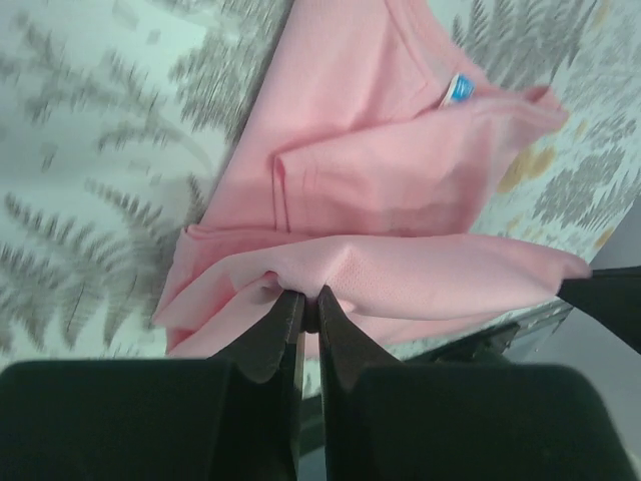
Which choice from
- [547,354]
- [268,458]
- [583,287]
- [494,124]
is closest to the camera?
[268,458]

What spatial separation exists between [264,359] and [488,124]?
0.25 metres

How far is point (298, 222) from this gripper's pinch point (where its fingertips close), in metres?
0.08

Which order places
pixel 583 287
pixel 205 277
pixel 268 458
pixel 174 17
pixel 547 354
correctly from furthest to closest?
pixel 547 354 → pixel 583 287 → pixel 205 277 → pixel 174 17 → pixel 268 458

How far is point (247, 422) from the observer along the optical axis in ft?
0.14

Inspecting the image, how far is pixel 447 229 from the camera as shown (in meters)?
0.30

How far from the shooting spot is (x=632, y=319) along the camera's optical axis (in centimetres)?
23.2

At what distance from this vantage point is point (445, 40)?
0.21 meters

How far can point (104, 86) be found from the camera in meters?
0.15

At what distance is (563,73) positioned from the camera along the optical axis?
0.29 meters

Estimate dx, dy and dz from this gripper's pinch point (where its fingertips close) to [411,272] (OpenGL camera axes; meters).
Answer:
(0.045, 0.006, -0.024)

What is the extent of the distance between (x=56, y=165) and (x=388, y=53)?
15.9cm

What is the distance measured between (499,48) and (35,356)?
31.7cm

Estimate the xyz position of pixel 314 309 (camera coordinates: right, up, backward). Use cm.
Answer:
(0.1, -1.8, -11.2)

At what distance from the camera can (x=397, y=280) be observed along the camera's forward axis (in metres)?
0.17

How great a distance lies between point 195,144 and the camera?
0.584ft

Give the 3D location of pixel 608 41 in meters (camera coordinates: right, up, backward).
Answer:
(0.228, 0.156, -0.300)

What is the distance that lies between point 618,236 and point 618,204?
4.25 inches

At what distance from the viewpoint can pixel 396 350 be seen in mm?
428

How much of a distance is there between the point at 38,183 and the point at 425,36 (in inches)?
7.61

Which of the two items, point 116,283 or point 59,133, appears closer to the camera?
point 59,133

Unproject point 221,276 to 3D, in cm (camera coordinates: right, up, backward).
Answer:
(-3.8, -1.3, -16.4)

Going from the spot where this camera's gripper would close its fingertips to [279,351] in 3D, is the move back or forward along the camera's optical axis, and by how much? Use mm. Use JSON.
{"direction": "back", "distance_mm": 68}

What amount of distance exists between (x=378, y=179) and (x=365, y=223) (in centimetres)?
2.9

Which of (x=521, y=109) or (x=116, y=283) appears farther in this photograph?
(x=521, y=109)

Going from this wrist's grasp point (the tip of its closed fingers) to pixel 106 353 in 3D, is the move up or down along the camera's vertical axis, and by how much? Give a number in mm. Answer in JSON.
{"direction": "down", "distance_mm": 43}
